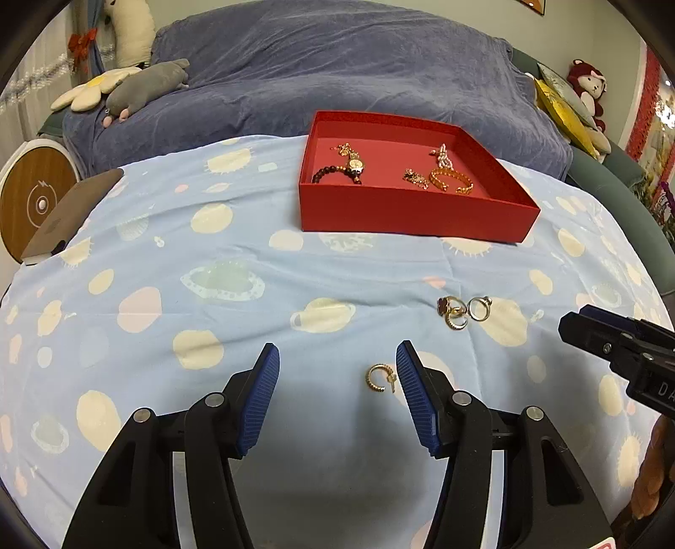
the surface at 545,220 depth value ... 10.7 in
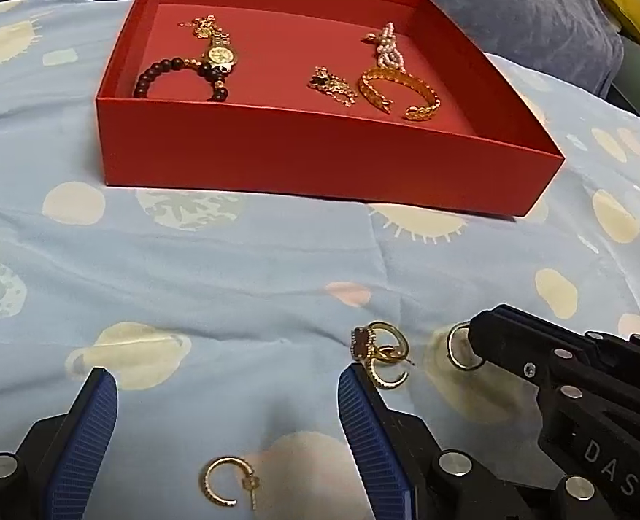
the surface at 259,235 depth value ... 7.8 in
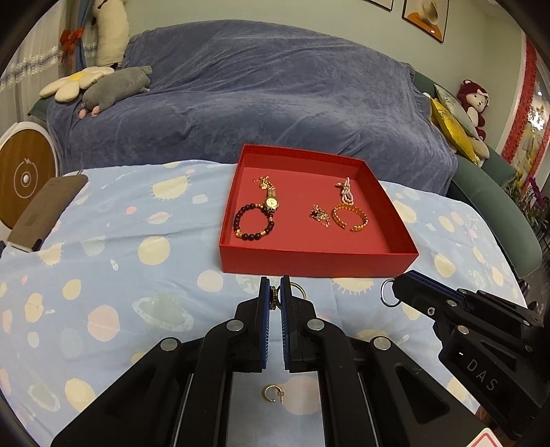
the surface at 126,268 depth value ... 8.3 in
